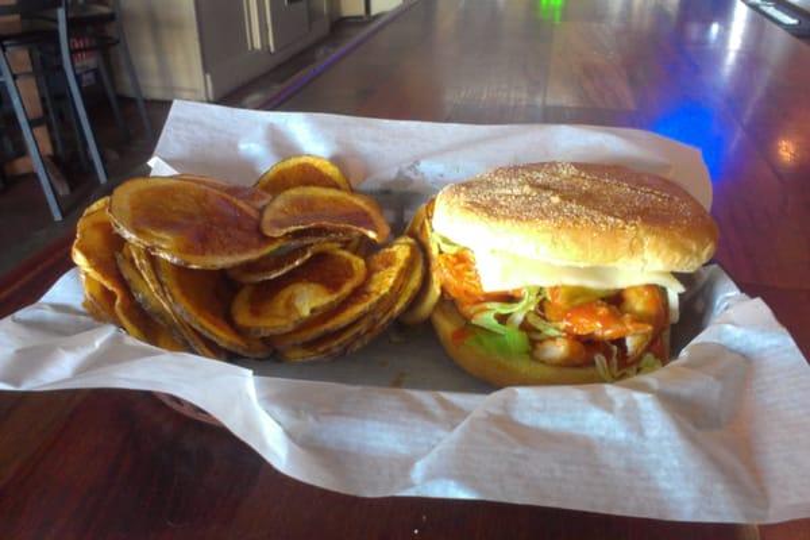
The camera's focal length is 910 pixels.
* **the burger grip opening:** 11.4 cm
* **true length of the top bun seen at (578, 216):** 11.3 cm
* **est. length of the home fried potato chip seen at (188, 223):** 6.8 cm
